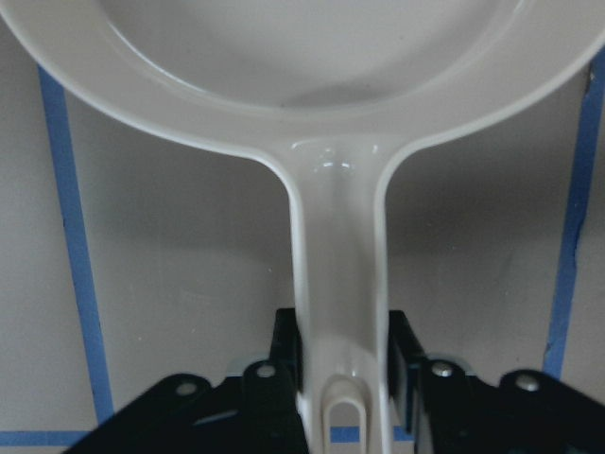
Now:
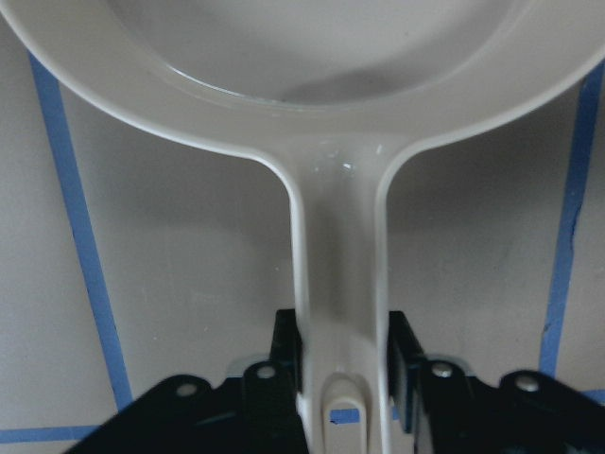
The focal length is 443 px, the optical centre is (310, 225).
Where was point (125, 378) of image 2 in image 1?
[106, 381]
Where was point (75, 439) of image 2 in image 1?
[49, 444]
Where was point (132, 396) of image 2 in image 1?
[113, 400]
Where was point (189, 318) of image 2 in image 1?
[177, 319]
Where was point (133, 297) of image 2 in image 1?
[121, 294]
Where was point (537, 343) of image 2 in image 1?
[538, 364]
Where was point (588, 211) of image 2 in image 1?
[591, 224]
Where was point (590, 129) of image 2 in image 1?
[593, 139]
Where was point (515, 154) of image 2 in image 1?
[517, 162]
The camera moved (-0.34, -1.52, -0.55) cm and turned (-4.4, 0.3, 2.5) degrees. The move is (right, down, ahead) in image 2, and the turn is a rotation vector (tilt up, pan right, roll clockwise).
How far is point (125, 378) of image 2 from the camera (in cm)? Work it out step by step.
In image 1: (106, 381)
Lens distortion: small
Without the rotation = (106, 381) rotated by (4.4, -0.3, -2.5) degrees = (114, 353)
Disparity in y = 353 - 378 = -25 px
Pixels from centre = 353 - 225 = 128 px
Depth = (focal length * move down - pixels from centre * move ahead) / disparity = (443 * (-1.52) - 128 * (-0.55)) / (-25) = (-673.36 - (-70.4)) / (-25) = -602.96 / (-25) = 24.1 cm
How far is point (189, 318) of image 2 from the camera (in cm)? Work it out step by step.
In image 1: (177, 319)
Lens distortion: small
Without the rotation = (177, 319) rotated by (4.4, -0.3, -2.5) degrees = (180, 290)
Disparity in y = 290 - 318 = -28 px
Pixels from centre = 290 - 225 = 65 px
Depth = (focal length * move down - pixels from centre * move ahead) / disparity = (443 * (-1.52) - 65 * (-0.55)) / (-28) = (-673.36 - (-35.75)) / (-28) = -637.61 / (-28) = 22.8 cm
